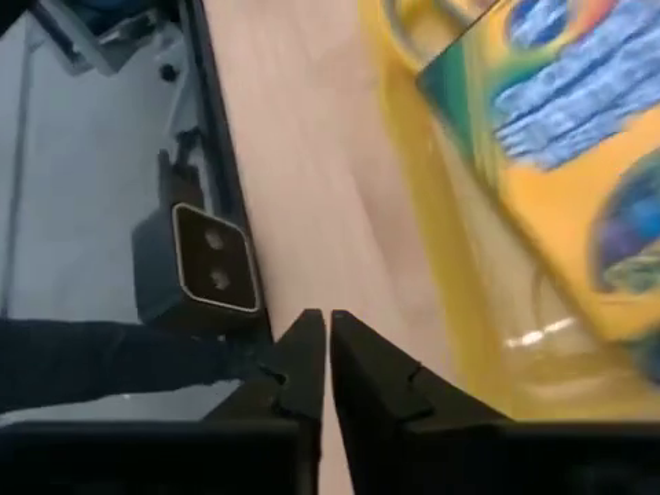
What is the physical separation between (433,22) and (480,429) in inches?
8.19

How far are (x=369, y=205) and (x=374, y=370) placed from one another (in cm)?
12.8

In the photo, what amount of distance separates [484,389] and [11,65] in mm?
3067

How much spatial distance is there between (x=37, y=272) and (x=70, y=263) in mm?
204

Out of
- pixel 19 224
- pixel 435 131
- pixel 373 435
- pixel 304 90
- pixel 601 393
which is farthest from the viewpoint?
pixel 19 224

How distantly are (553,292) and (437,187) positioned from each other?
0.189 feet

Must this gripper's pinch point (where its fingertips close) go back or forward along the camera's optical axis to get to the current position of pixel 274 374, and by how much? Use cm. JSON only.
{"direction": "back", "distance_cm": 3.9}

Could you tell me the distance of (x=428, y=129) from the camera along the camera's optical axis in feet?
0.637

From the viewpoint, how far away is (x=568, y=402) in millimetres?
145

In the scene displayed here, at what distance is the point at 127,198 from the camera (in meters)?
1.506

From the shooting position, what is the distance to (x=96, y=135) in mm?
1723

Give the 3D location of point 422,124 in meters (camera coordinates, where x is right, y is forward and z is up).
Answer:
(0.039, 0.196, 0.053)

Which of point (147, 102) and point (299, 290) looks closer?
point (299, 290)

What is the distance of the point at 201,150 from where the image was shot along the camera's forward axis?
24.7cm

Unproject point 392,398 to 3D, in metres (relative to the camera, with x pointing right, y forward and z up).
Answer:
(0.009, 0.066, -0.022)

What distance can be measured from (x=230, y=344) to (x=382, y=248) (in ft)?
0.268

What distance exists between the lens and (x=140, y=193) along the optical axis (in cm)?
148.0

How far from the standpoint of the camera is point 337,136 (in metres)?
0.215

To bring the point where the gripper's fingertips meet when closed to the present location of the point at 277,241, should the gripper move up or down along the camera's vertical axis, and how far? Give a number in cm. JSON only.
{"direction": "up", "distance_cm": 2.2}

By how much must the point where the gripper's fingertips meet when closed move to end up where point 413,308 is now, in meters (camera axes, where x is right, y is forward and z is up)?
(0.031, 0.065, -0.004)

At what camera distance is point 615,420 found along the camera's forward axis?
0.139m

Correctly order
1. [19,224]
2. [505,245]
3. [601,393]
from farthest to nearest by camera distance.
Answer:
1. [19,224]
2. [505,245]
3. [601,393]

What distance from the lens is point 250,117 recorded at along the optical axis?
0.812 feet

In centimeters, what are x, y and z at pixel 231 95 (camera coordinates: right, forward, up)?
(-5.8, 26.1, 9.0)

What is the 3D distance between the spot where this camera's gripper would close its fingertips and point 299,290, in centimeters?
9.1

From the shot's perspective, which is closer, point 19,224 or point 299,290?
point 299,290

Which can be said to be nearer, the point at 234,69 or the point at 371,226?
the point at 371,226
